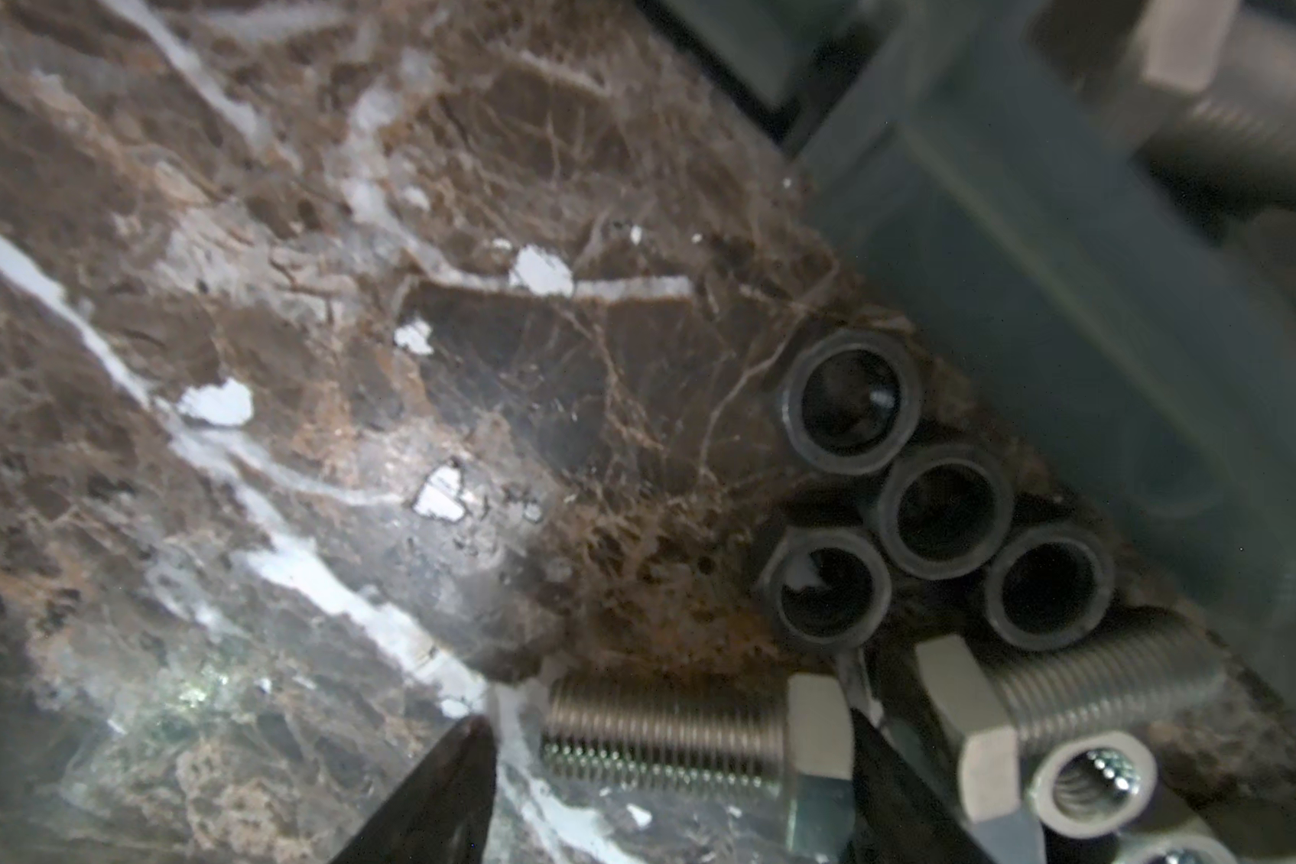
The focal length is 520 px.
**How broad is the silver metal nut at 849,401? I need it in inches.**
0.8 inches

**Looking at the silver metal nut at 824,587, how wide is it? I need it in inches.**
0.9 inches

